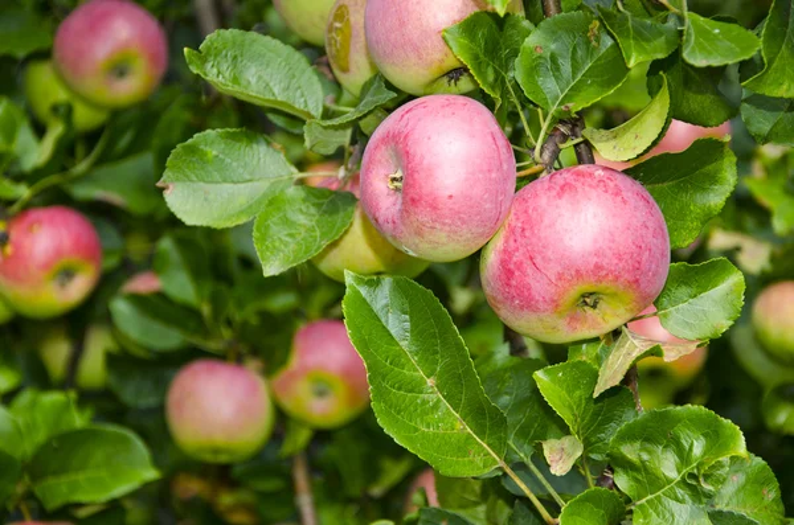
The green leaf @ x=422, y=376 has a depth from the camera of 57.7cm.
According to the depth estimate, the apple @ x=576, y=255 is 54.9cm from the camera.
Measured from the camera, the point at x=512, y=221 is 56.5cm away.
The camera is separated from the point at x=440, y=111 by 55.9cm.
